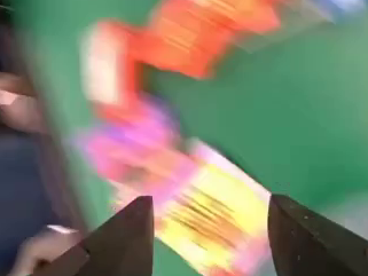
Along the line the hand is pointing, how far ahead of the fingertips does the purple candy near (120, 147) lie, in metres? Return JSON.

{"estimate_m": 0.144}

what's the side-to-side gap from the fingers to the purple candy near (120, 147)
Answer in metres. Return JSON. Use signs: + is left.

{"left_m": 0.048}

